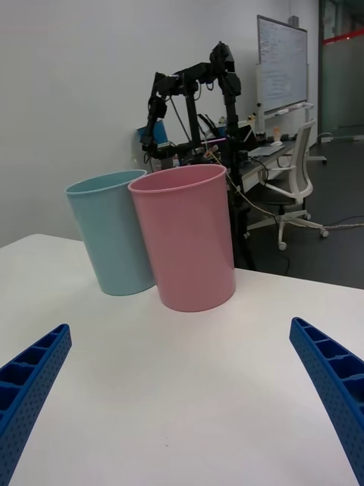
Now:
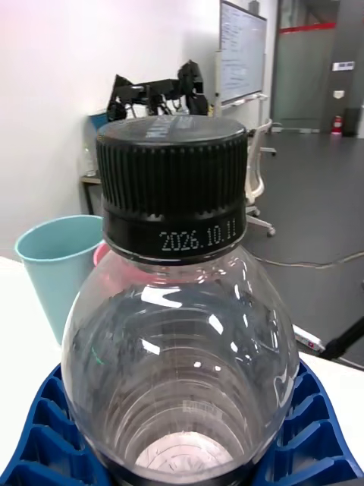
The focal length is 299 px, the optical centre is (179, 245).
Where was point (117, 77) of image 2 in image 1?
[157, 73]
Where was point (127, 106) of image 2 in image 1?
[166, 99]
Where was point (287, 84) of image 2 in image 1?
[334, 93]
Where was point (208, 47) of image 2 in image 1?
[249, 63]
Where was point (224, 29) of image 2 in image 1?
[262, 42]
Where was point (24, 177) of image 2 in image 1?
hidden
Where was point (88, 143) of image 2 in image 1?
[136, 154]
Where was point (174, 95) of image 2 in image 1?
[207, 77]
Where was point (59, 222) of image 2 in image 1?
[102, 178]
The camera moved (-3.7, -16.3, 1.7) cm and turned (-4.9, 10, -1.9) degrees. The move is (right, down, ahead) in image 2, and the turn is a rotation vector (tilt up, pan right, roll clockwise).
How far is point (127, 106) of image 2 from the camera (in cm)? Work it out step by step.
Match in image 1: (166, 99)
Lens distortion: small
With the camera's turn undone = (166, 99) rotated by (4.9, -10, 1.9) degrees = (117, 61)
Shift in y = 61 − 106 = -45 px
Pixels from centre = 61 − 245 = -184 px
Depth = (focal length × move down − pixels from centre × move ahead) ÷ shift = (299 × (-16.3) − (-184) × 1.7) ÷ (-45) = (-4873.7 − (-312.8)) ÷ (-45) = -4560.9 ÷ (-45) = 101.4 cm
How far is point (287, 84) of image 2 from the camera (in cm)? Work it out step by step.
Match in image 1: (334, 93)
Lens distortion: small
With the camera's turn undone = (334, 93) rotated by (4.9, -10, 1.9) degrees = (283, 76)
Shift in y = 76 − 84 = -8 px, too small to triangulate
Depth by eye ≈ 598.4 cm
